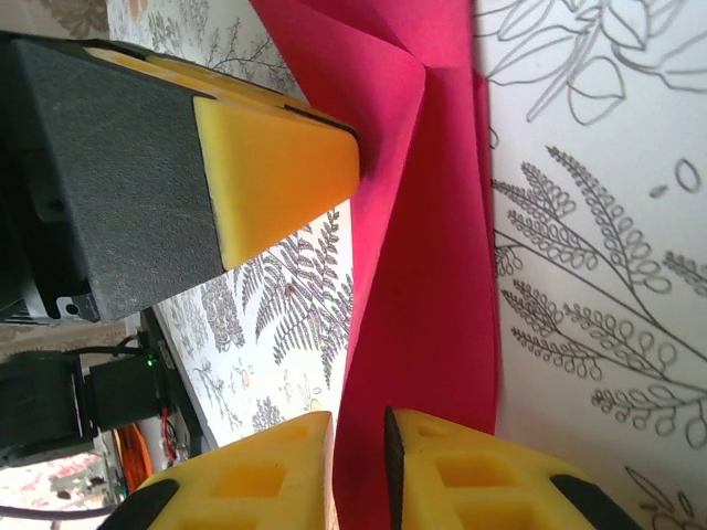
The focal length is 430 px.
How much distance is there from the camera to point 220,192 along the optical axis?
0.087m

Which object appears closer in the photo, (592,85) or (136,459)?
(592,85)

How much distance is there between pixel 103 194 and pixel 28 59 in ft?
0.086

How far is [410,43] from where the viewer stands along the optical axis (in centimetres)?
9.2

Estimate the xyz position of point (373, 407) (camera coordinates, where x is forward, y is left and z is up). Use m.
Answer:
(0.102, -0.004, -0.034)

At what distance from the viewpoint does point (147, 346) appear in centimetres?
45.4

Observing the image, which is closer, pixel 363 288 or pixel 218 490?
pixel 218 490

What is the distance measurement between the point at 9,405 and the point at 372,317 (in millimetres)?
362

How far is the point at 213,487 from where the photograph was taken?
61 mm

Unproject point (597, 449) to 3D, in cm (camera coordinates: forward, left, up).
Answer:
(7.5, -4.2, -3.3)

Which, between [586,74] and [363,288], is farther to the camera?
[363,288]

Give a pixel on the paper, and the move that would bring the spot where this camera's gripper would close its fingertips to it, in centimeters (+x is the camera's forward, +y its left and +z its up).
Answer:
[425, 254], offset (0.4, -1.4, 3.8)

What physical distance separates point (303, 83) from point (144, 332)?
427mm

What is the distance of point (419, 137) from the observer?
93 millimetres

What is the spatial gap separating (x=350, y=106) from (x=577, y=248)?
0.221 ft

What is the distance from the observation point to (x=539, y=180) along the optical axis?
0.077 meters

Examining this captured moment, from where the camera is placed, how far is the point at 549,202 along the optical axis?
0.076m

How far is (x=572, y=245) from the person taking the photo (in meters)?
0.074
